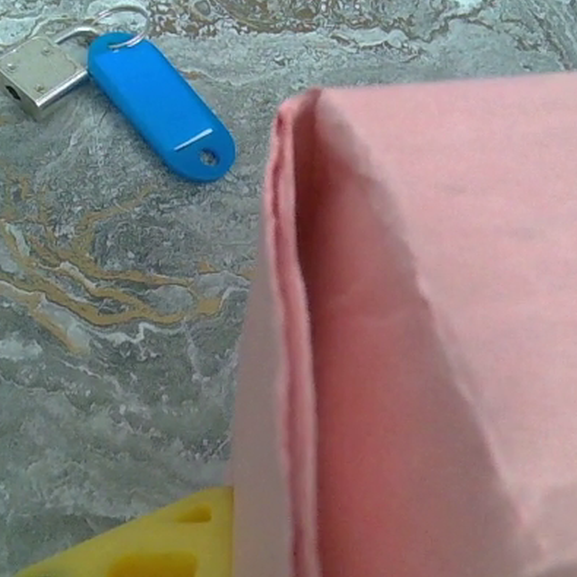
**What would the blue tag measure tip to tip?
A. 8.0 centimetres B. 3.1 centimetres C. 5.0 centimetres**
C

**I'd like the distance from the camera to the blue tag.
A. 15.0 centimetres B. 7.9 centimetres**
A

